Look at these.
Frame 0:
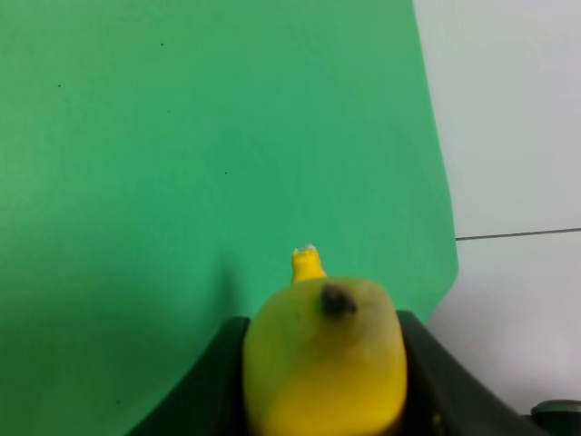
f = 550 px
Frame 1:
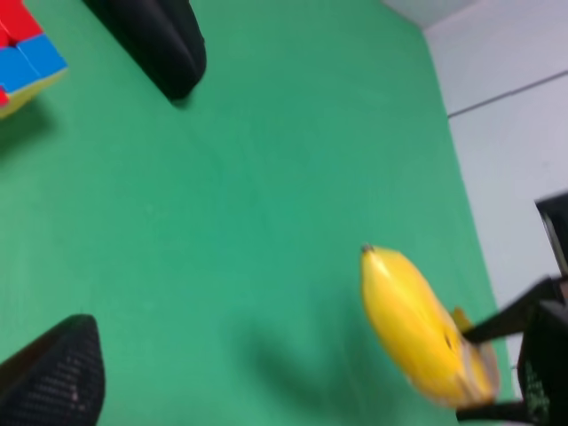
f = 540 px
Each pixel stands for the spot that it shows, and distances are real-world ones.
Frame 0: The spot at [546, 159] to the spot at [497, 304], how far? 6 inches.
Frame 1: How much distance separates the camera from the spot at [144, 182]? 12 inches.
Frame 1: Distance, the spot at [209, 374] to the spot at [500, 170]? 24 inches.
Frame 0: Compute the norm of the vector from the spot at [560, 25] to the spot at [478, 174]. 5 inches.
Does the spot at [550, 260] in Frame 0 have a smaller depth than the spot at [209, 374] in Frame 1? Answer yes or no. No.
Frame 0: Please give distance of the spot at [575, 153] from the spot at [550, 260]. 4 inches.
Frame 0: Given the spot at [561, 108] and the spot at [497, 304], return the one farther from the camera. The spot at [497, 304].
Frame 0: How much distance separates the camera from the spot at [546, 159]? 19 inches.
